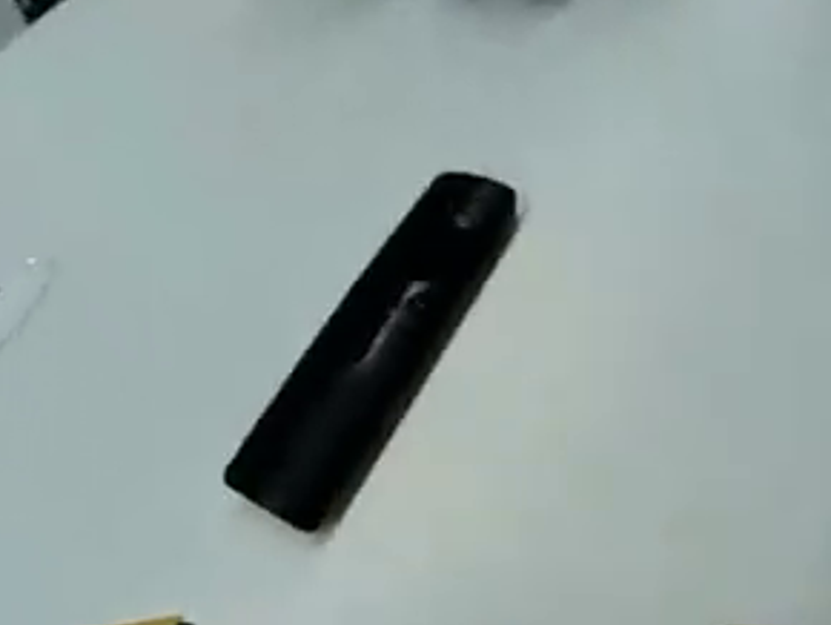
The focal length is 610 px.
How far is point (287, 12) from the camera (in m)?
0.41
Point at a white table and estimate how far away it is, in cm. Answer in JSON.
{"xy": [775, 253], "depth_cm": 21.7}
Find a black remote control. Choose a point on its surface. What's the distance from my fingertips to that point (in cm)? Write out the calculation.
Where the fingertips would meet: pixel (448, 560), depth ≈ 12.4 cm
Black remote control: pixel (373, 351), depth ≈ 20.4 cm
Forward = object depth - fingertip depth = 20.4 - 12.4 = 8.0 cm
Right of the fingertips ≈ -2.7 cm
Down from the fingertips ≈ -4.2 cm
Distance = √(forward² + right² + down²) = √(8.0² + (-2.7)² + (-4.2)²) = 9.4 cm
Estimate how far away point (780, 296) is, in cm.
20.6
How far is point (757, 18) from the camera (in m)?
0.32
